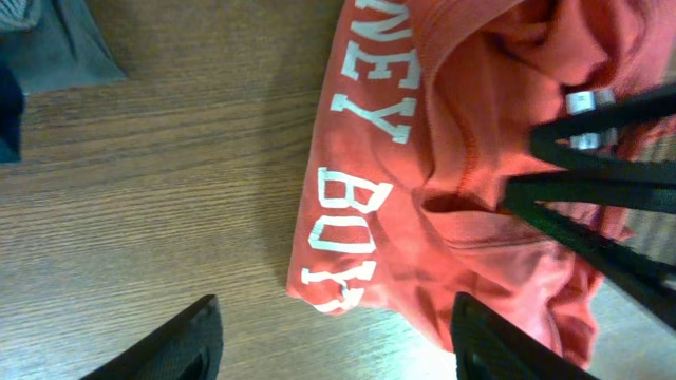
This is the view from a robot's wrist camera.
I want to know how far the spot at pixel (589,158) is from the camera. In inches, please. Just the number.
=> 6.2
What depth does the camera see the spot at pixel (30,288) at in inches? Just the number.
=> 6.4
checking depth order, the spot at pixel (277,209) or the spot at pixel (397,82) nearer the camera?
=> spot at pixel (397,82)
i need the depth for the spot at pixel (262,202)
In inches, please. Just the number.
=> 7.5
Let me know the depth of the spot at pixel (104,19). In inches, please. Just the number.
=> 6.3
